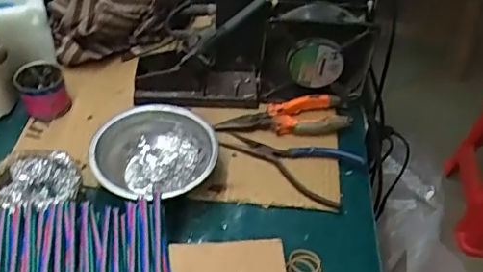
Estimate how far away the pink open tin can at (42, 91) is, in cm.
62.5
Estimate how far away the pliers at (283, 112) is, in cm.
60.9
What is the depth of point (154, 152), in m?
0.528
